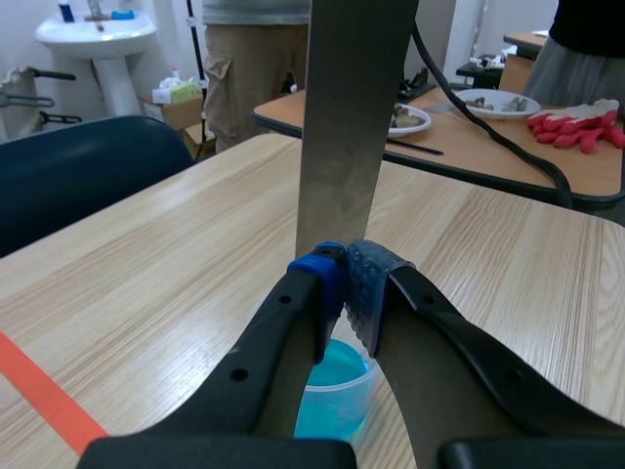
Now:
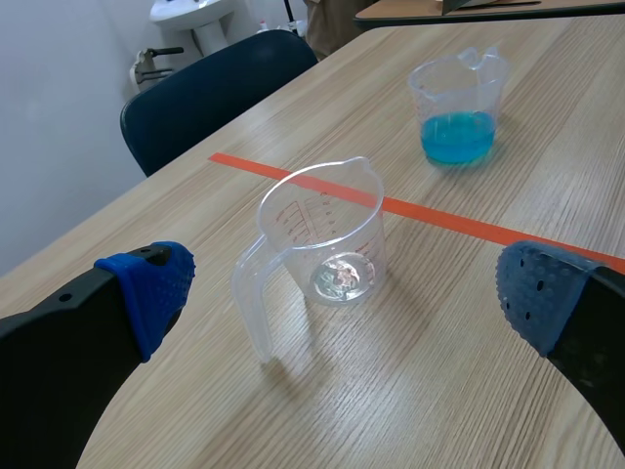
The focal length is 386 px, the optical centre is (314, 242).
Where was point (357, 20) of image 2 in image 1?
[255, 115]
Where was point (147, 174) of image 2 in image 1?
out of view
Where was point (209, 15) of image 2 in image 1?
[112, 50]
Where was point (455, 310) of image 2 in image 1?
out of view
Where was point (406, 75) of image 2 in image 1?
[285, 223]
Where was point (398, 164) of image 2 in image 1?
hidden
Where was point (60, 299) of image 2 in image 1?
on the gripper
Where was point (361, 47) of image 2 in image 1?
[246, 158]
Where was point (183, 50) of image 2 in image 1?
[75, 78]
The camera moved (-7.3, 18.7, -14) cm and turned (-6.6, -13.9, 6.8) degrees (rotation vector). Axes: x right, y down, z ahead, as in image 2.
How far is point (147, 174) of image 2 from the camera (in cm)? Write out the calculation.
Same point in image 1: out of view, so can't triangulate
Estimated depth ≈ 64.2 cm
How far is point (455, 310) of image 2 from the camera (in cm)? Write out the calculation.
Same point in image 1: out of view, so can't triangulate
Estimated depth ≈ 28.4 cm
